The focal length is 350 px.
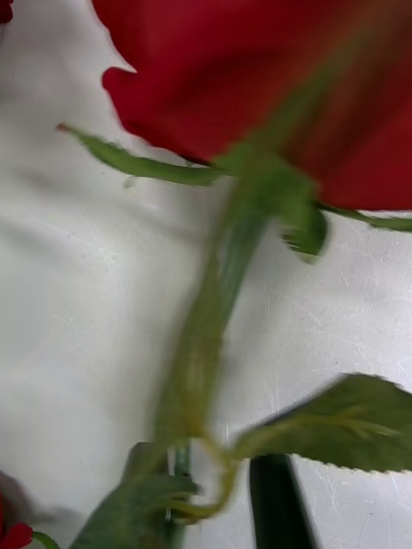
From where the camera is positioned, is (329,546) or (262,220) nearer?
(262,220)

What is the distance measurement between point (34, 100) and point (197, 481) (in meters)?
0.123

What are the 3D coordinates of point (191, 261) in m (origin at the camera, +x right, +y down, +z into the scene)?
(-0.004, -0.004, 0.104)

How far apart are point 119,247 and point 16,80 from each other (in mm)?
54

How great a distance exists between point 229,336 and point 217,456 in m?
0.037

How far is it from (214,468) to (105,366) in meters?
0.047

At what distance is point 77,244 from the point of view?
104 mm

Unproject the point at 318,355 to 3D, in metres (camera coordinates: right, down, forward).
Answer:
(0.035, 0.025, 0.109)

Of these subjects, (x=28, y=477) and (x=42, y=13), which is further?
(x=28, y=477)

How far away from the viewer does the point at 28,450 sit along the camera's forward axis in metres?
0.115

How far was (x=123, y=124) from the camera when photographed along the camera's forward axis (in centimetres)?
9.4

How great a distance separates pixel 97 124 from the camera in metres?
0.098

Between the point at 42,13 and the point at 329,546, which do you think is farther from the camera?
the point at 329,546

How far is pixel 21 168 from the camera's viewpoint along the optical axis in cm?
10.0

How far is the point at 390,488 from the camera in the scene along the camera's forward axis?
11.6 centimetres

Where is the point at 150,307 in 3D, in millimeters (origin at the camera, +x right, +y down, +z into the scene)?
(-17, 10, 107)

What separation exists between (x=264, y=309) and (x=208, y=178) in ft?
0.139

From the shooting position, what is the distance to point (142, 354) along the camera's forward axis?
109 mm

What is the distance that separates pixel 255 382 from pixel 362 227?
5.7 centimetres

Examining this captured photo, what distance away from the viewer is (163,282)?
105 mm

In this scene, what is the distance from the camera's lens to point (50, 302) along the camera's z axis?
0.349ft
